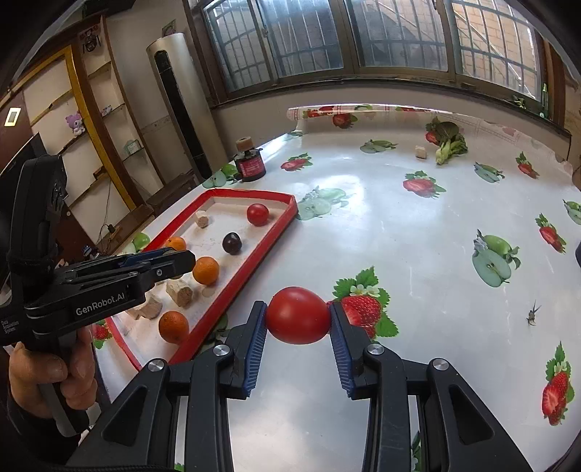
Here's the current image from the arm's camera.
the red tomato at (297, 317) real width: 3 cm.
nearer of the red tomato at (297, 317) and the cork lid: The red tomato.
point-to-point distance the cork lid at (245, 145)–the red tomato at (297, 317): 39 cm.
